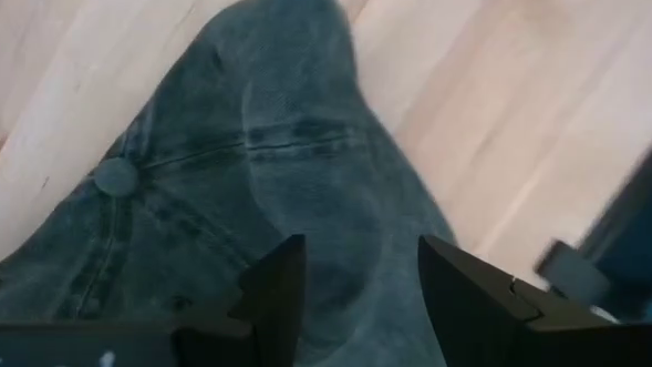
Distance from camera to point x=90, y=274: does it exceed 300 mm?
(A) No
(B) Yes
(A) No
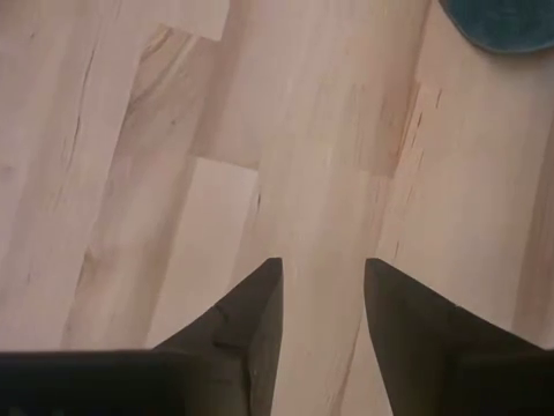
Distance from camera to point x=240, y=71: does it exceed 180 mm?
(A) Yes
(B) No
(A) Yes
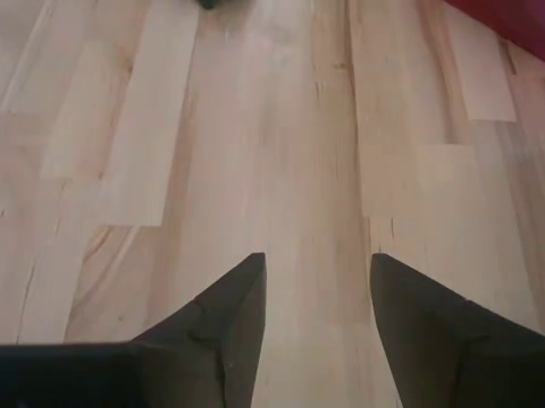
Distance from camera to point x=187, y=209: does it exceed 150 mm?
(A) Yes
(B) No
(A) Yes
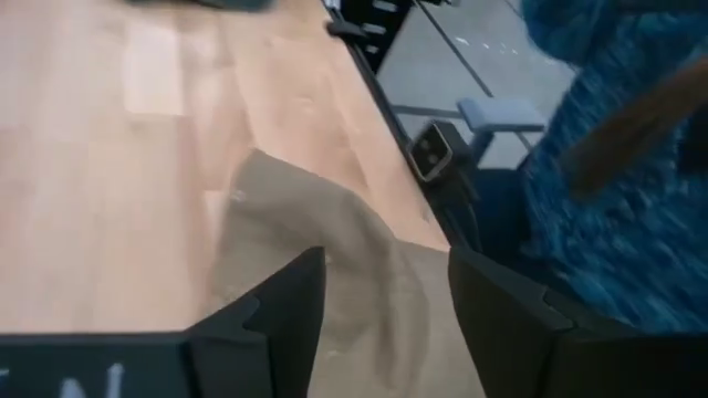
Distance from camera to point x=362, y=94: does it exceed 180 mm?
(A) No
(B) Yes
(B) Yes
